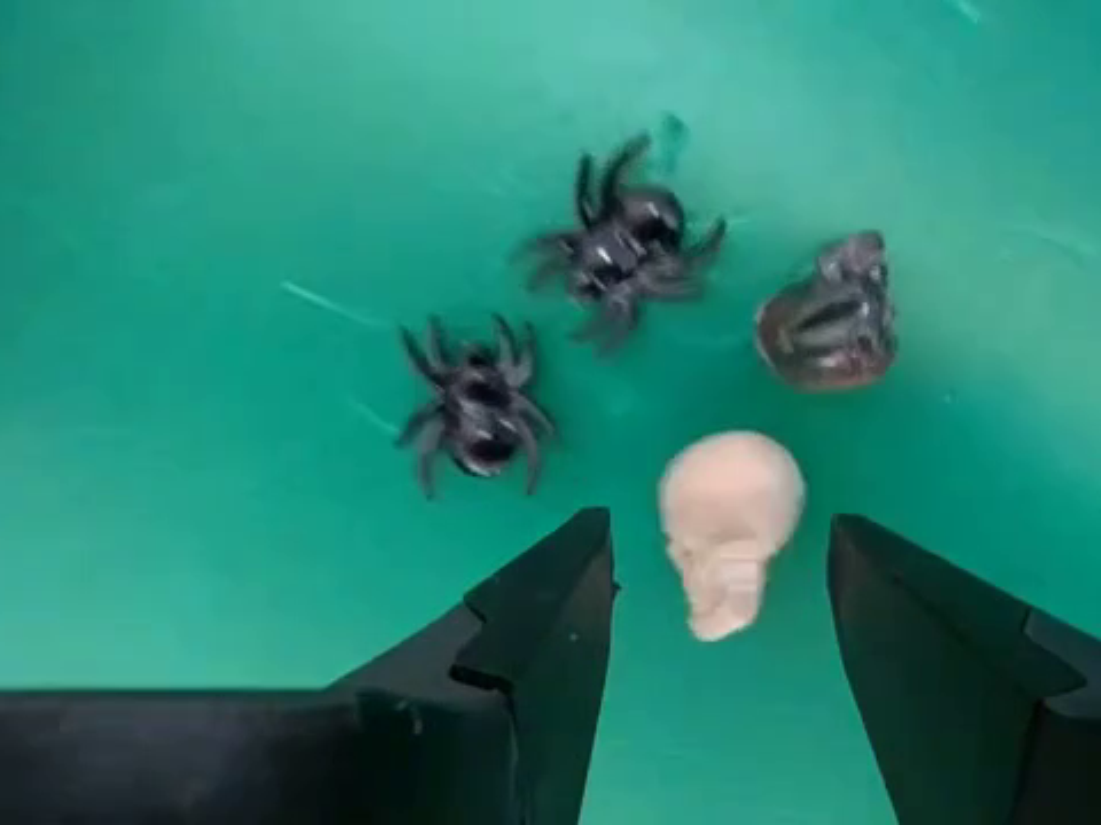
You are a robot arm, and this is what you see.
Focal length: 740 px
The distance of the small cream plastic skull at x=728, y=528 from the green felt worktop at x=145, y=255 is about 11cm.
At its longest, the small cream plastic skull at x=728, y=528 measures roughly 3cm.
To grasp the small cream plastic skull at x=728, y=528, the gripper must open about 2cm.
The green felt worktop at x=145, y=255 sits 12cm from the camera.
